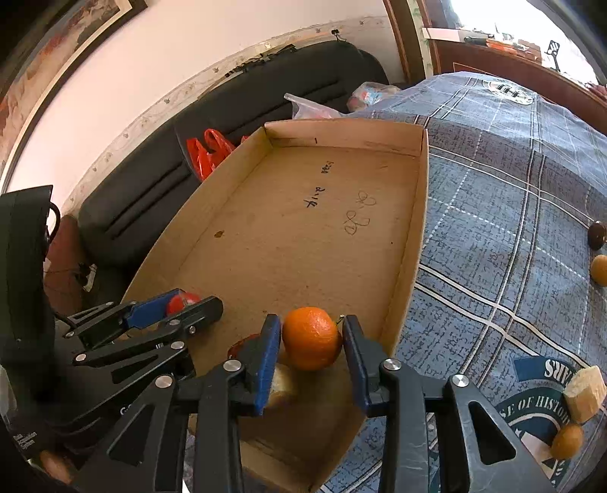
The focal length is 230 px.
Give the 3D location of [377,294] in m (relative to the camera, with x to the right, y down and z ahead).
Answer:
(0.044, 0.022, 0.147)

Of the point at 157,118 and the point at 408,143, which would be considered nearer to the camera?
the point at 408,143

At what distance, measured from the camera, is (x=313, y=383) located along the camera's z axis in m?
0.126

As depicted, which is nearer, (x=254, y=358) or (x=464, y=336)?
(x=254, y=358)

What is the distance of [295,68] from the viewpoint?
0.795 meters

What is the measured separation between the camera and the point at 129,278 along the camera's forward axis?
1.045 m

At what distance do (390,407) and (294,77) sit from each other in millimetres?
1161

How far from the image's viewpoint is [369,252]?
6.51 inches

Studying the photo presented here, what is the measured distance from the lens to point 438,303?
0.438 ft

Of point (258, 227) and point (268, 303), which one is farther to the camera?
point (258, 227)

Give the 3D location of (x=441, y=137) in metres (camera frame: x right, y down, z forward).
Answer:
(0.155, -0.146, 0.216)

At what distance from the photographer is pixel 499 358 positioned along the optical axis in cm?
9.8

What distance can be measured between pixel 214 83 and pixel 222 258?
1.169 metres

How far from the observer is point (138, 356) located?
78 millimetres

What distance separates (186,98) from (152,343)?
4.218ft

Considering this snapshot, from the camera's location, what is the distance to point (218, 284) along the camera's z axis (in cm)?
18.5

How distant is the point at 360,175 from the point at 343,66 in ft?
3.400

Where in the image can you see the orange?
(311,338)
